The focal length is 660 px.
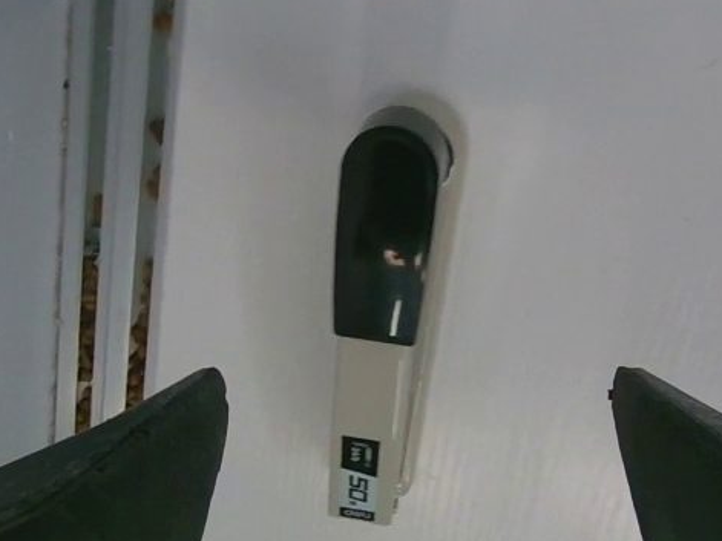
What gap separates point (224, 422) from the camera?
152 millimetres

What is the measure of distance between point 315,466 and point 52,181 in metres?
0.16

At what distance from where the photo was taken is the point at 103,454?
9.7cm

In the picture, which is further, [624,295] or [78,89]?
[78,89]

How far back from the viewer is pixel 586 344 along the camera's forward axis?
24.5cm

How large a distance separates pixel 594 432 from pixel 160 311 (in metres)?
0.18

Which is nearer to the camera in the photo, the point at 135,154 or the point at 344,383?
the point at 344,383

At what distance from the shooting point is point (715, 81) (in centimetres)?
22.1

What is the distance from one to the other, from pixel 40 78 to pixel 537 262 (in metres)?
0.20

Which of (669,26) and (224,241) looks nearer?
(669,26)

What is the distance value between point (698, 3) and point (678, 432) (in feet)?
0.57

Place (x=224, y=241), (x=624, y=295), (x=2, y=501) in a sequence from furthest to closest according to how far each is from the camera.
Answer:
(x=224, y=241) → (x=624, y=295) → (x=2, y=501)

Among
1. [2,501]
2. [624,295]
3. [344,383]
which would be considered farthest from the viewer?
[624,295]

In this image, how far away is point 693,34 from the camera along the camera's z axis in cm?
22.0

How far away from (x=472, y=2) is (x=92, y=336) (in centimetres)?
20.4

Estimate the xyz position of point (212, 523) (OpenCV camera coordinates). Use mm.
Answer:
(-63, 109, 285)

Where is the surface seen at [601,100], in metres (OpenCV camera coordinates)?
(0.085, -0.060, 0.229)

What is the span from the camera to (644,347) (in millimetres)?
241

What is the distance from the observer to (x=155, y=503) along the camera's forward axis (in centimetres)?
11.2

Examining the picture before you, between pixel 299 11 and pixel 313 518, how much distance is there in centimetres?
19.9

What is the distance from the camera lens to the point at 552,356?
24.8 cm

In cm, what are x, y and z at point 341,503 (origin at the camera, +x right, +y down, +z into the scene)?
(-0.7, 8.4, 23.5)

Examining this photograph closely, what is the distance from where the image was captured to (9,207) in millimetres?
278
